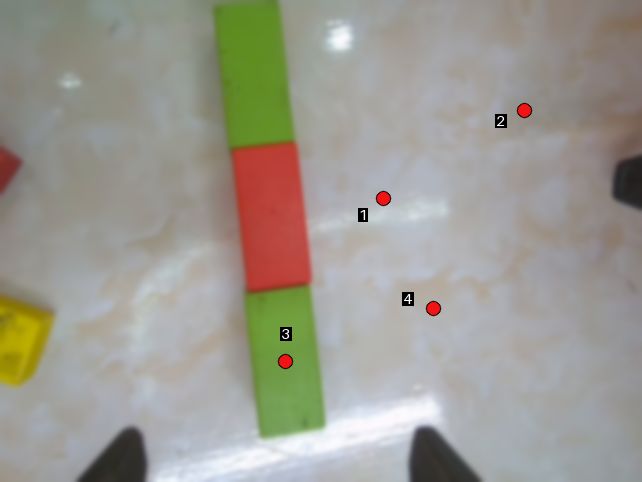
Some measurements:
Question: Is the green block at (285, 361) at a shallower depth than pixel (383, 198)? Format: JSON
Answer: {"estimate": true}

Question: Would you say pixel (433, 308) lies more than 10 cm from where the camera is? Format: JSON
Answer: {"estimate": true}

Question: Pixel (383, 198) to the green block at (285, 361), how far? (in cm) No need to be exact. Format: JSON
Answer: {"estimate_cm": 9}

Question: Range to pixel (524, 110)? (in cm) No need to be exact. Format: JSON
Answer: {"estimate_cm": 23}

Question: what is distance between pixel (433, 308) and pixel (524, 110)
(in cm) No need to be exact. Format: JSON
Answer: {"estimate_cm": 11}

